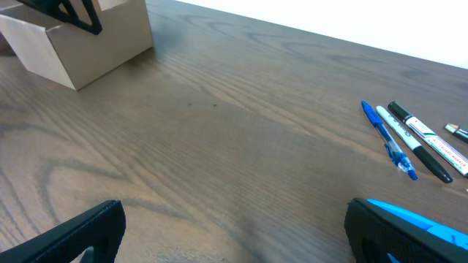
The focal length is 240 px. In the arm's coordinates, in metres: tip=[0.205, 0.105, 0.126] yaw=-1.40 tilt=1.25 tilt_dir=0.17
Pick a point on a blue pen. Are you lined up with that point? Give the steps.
Blue pen: pixel (398, 158)
Going straight down, the gripper lands: below the image
Gap right in the image ≈ 0.204 m
Gap up in the image ≈ 0.143 m
Image right, in the arm's axes = (cos(yaw), sin(yaw)) = (cos(-1.40), sin(-1.40)) = (0.170, -0.985)
Image up, in the arm's axes = (-sin(yaw), cos(yaw)) = (0.985, 0.170)
Move = gap right · image right + gap up · image up = 0.204 · (0.170, -0.985) + 0.143 · (0.985, 0.170) = (0.176, -0.177) m
New position = tip + move = (0.205, 0.105) + (0.176, -0.177) = (0.381, -0.072) m
Length of the move = √(0.176² + (-0.177)²) = 0.250 m
Lined up (within 0.02 m)? 0.250 ≥ 0.02, so no
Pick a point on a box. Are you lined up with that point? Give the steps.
Box: pixel (70, 55)
Going straight down, the gripper lands: below the image
Gap right in the image ≈ -0.241 m
Gap up in the image ≈ 0.286 m
Image right, in the arm's axes = (cos(yaw), sin(yaw)) = (cos(-1.40), sin(-1.40)) = (0.170, -0.985)
Image up, in the arm's axes = (-sin(yaw), cos(yaw)) = (0.985, 0.170)
Move = gap right · image right + gap up · image up = -0.241 · (0.170, -0.985) + 0.286 · (0.985, 0.170) = (0.241, 0.286) m
New position = tip + move = (0.205, 0.105) + (0.241, 0.286) = (0.446, 0.391) m
Length of the move = √(0.241² + 0.286²) = 0.374 m
Lined up (within 0.02 m)? 0.374 ≥ 0.02, so no
